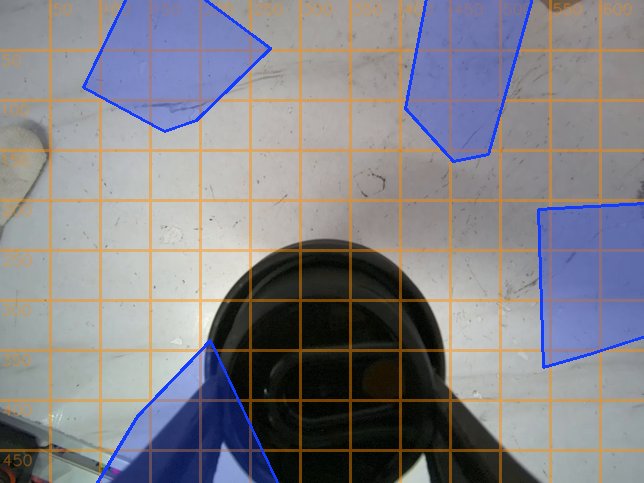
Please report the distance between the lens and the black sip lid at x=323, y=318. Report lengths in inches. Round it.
4 inches.

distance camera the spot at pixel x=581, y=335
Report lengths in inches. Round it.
9 inches.

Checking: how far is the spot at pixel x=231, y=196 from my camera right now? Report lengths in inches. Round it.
9 inches.

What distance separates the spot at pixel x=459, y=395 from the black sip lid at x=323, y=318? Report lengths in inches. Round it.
8 inches.

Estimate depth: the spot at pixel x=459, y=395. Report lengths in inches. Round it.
9 inches.

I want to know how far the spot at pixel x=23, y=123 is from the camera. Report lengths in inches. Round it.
9 inches.

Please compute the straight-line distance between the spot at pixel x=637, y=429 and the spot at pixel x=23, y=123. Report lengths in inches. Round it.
21 inches.

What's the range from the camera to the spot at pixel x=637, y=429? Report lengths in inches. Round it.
9 inches.

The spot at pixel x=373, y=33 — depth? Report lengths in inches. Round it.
8 inches.

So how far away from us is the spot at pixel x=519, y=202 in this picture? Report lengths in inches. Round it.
8 inches.

